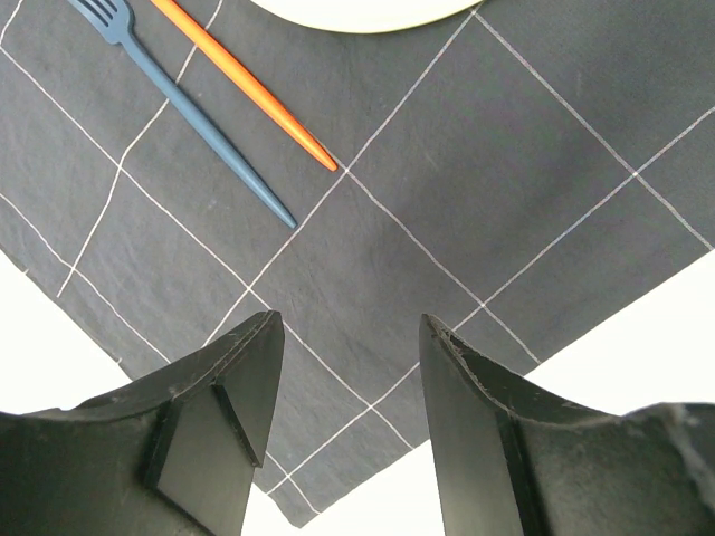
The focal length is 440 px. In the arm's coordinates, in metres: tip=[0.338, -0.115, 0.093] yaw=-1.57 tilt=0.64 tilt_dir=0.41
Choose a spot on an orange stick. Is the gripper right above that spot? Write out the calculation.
Orange stick: pixel (279, 111)
Going straight down, the gripper lands at: (399, 259)
Offset right in the image ≈ -0.061 m
Offset up in the image ≈ 0.071 m
Image right, in the arm's axes = (cos(yaw), sin(yaw)) = (cos(-1.57), sin(-1.57)) = (0.001, -1.000)
Image up, in the arm's axes = (-sin(yaw), cos(yaw)) = (1.000, 0.001)
Move = offset right × image right + offset up × image up = -0.061 × (0.001, -1.000) + 0.071 × (1.000, 0.001) = (0.071, 0.061) m
Target = tip + move = (0.338, -0.115) + (0.071, 0.061) = (0.409, -0.054) m
Length of the move = √(0.071² + 0.061²) = 0.094 m
Lined up (within 0.02 m)? 0.094 ≥ 0.02, so no
